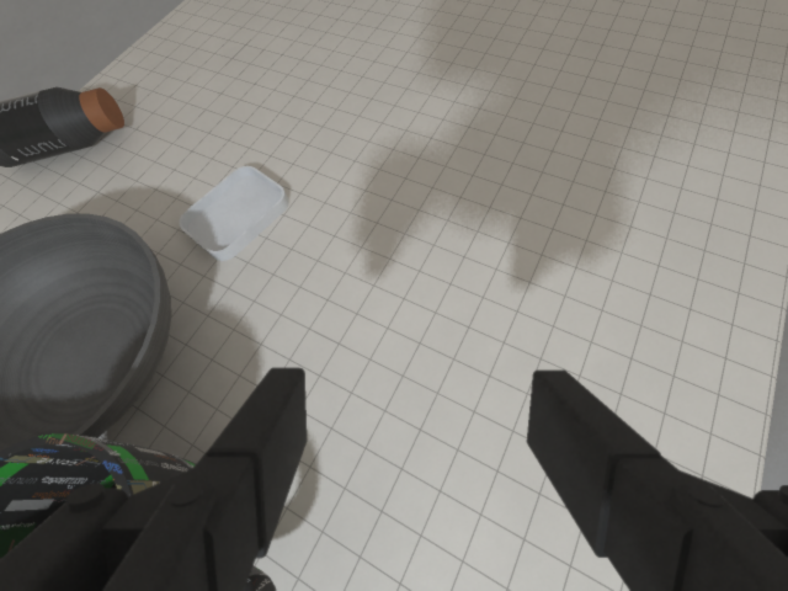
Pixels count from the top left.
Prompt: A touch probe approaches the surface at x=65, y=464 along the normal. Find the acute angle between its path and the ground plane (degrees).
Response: 3

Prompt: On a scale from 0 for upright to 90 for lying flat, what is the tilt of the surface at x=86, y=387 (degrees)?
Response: 90

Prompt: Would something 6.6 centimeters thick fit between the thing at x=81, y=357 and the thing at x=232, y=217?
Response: no

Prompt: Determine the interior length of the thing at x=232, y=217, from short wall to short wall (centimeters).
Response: 6.4

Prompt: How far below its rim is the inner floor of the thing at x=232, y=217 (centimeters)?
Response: 0.8

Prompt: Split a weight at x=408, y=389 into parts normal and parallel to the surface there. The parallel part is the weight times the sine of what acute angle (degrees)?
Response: 0

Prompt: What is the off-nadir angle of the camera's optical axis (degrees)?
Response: 26

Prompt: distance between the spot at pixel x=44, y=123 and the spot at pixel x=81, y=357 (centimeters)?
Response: 18.7

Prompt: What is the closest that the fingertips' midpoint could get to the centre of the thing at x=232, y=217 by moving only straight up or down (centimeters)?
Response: 19.9

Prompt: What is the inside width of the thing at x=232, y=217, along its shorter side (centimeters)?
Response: 4.7

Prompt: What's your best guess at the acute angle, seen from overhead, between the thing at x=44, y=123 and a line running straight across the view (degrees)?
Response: 15

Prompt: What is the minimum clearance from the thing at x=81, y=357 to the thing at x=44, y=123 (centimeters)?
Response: 10.9

